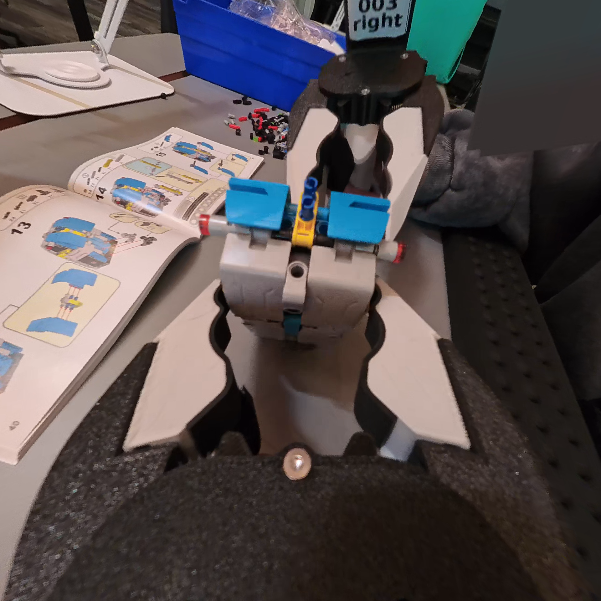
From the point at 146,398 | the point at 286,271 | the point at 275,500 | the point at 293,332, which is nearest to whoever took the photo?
the point at 275,500

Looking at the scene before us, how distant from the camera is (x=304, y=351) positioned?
196 millimetres

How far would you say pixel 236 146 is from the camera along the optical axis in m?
0.36

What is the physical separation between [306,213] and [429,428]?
8.0cm

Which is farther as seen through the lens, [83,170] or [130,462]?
[83,170]

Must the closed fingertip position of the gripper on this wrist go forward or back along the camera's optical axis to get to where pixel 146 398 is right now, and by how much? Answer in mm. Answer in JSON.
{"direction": "back", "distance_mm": 84}

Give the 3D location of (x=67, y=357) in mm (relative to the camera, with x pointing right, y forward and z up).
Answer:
(-138, 149, -34)

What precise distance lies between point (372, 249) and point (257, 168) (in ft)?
0.98

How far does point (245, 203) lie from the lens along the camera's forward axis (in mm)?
96

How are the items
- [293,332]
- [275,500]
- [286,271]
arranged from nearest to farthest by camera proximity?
[275,500]
[286,271]
[293,332]

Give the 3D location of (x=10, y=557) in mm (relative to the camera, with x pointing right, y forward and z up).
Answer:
(-122, 106, -109)

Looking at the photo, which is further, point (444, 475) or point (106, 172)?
point (106, 172)

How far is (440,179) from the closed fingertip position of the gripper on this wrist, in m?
0.25

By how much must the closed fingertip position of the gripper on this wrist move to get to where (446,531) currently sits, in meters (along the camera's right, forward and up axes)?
(0.025, -0.110, -0.054)

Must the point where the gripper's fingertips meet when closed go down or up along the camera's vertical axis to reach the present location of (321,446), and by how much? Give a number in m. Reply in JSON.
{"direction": "down", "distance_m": 0.107}

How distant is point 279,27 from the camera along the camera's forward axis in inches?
17.65

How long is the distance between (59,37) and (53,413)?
3.35m

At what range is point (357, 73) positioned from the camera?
0.18 metres

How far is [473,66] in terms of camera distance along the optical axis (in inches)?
94.93

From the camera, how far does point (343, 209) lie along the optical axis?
0.318 ft

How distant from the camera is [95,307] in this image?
6.54 inches

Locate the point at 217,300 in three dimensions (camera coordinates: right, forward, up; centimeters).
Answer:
(-3.7, 11.2, 0.0)

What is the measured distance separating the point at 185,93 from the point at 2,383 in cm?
48.2

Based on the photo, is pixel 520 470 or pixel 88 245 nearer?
pixel 520 470

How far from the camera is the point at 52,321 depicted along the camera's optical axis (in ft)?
0.51

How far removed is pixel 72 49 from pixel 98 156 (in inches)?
12.75

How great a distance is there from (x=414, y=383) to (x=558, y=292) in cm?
33.1
